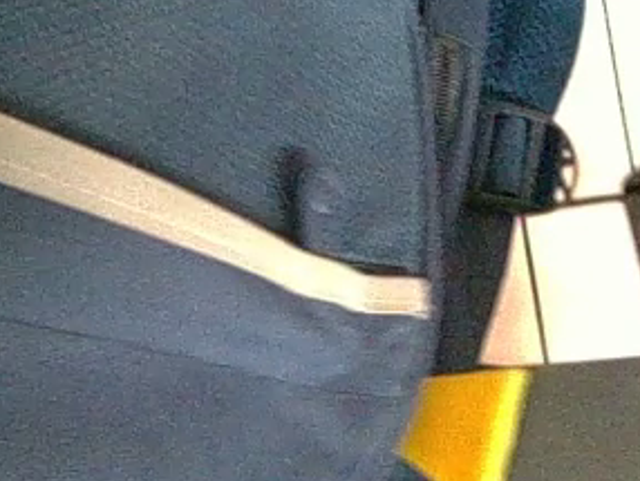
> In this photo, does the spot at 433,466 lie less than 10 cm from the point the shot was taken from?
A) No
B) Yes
A
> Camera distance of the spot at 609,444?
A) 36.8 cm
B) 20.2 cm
B
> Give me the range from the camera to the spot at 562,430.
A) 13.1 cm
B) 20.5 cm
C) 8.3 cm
B
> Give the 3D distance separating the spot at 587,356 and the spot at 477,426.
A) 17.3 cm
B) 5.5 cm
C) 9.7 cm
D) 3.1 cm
A
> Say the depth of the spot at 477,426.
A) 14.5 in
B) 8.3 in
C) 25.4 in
B
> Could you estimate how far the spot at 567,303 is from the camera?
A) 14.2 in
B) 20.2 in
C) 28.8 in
A
